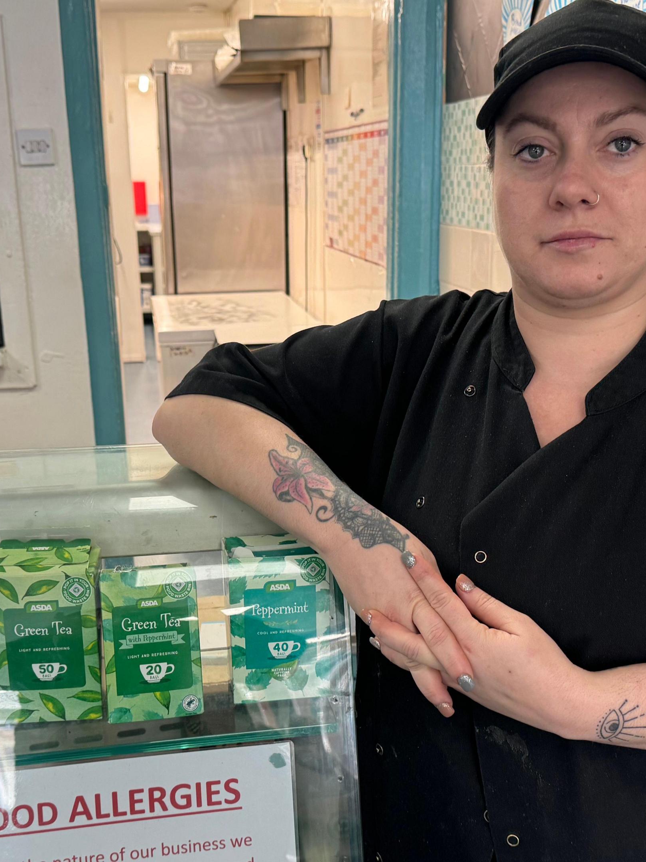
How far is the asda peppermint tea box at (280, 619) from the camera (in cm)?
81.8
